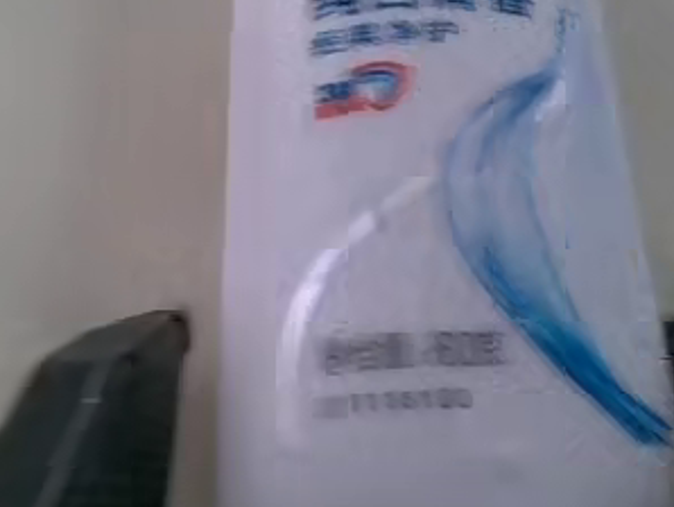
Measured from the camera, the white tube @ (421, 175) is 0.087 m away.
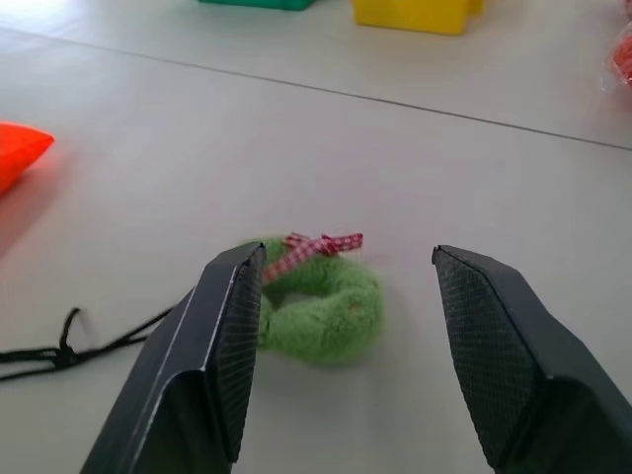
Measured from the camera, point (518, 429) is 0.062 m away.
